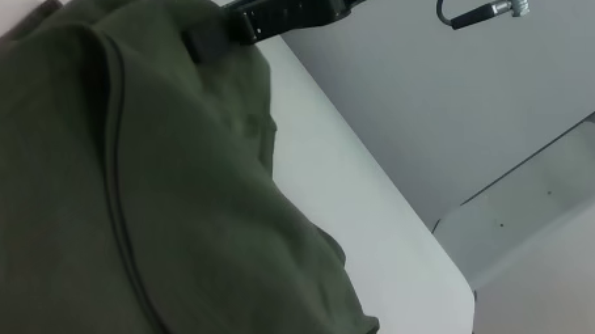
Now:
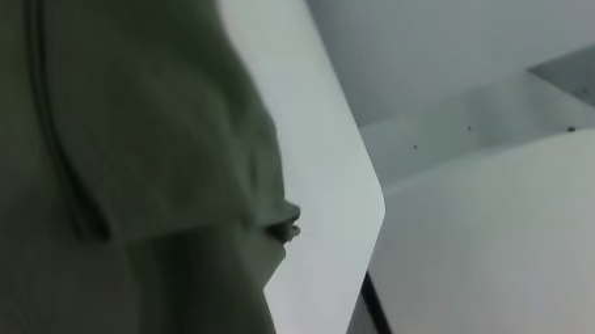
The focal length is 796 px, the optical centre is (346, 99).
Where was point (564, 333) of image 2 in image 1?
out of view
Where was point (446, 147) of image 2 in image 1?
[530, 217]
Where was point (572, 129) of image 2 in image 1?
out of view
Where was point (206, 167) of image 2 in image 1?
[280, 304]
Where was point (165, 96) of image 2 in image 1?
[233, 253]
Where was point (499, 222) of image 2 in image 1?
out of view
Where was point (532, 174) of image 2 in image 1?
out of view
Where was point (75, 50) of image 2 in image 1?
[153, 237]
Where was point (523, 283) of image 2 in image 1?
out of view
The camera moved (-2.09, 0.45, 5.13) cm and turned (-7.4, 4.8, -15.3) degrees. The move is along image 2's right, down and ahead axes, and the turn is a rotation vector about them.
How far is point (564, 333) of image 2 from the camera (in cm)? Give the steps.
Same point in image 1: out of view, so can't triangulate
Depth by eye ≈ 272.0 cm
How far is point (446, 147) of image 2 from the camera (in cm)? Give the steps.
Same point in image 1: (530, 217)
Lens distortion: small
Corrected for the turn = (530, 217) rotated by (7.4, -4.8, 15.3) degrees = (437, 148)
Disparity in x = 437 - 446 = -9 px, too small to triangulate
Depth by eye ≈ 209.5 cm
